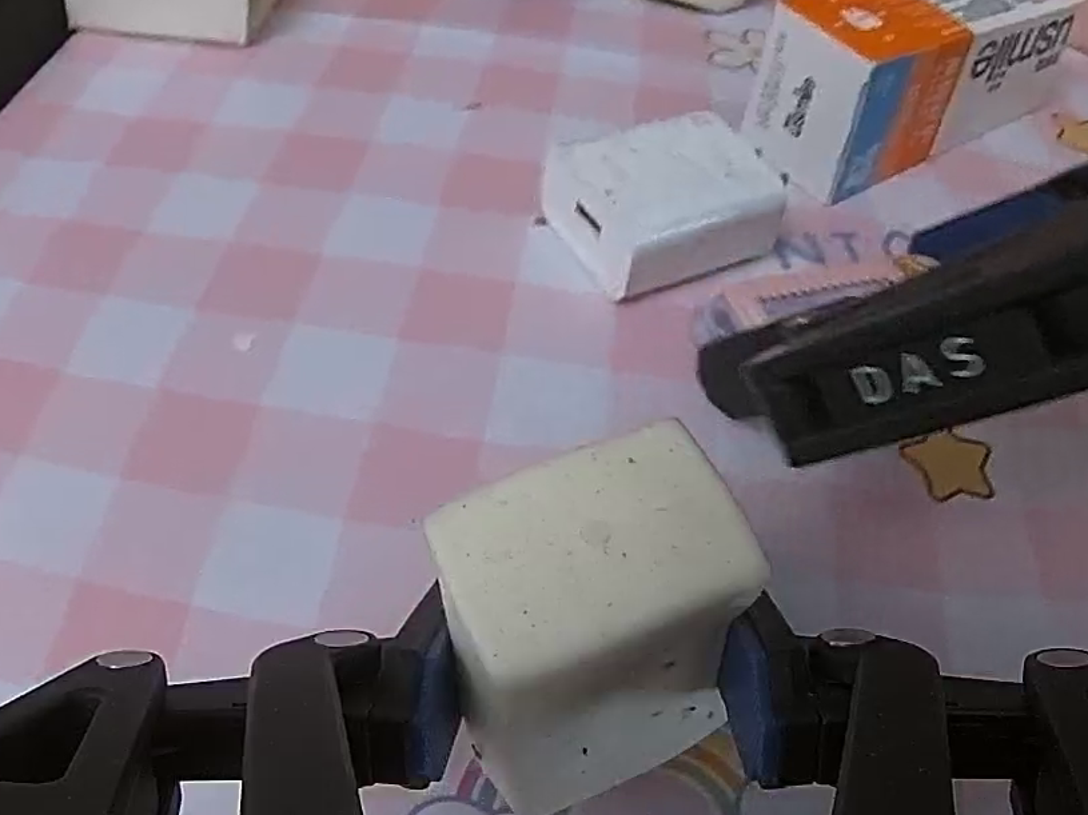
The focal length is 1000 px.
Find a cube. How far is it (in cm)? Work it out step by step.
Position in the image: (594, 608)
Endpoints: (462, 677), (756, 539)
Size in pixels = √((756 - 462)² + (677 - 539)²) = 325 px
Actual size ≈ 4.0 cm
Distance from the camera = focal length · actual size / size in pixels = 1000 · 4.0 / 325 = 12.3 cm
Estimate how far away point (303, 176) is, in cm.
27.8
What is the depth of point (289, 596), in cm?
19.0
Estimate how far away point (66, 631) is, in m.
0.176
